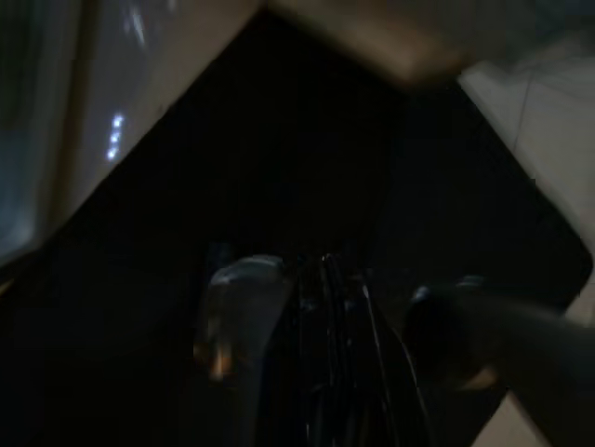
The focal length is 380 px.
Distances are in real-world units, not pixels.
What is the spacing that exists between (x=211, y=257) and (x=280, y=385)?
57.2 cm

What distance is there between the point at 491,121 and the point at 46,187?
2.711 feet

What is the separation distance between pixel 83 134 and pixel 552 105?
0.960m

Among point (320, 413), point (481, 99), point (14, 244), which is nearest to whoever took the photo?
point (320, 413)

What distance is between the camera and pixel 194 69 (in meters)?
0.603

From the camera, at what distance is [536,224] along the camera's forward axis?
882 millimetres

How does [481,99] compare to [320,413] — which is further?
[481,99]

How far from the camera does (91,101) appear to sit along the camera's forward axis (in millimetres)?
557

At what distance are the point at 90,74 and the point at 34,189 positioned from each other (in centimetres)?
19.5

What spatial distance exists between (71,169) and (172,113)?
0.168 metres

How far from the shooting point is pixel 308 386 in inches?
2.70

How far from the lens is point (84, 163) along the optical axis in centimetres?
55.6

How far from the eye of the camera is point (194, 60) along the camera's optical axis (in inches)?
23.72

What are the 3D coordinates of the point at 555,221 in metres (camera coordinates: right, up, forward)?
(0.615, -0.006, 0.903)

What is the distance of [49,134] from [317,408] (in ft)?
1.780

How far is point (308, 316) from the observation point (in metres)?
0.081

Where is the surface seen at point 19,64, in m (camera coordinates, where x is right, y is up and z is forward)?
(-0.303, 0.167, 0.415)

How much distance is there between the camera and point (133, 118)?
0.577m

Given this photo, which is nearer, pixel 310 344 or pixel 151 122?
pixel 310 344

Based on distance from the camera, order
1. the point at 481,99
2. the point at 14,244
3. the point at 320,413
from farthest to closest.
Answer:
the point at 481,99 → the point at 14,244 → the point at 320,413

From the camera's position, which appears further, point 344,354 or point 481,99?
point 481,99

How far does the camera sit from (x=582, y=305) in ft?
3.105

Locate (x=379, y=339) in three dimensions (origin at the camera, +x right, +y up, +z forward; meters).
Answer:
(0.016, -0.024, 0.076)
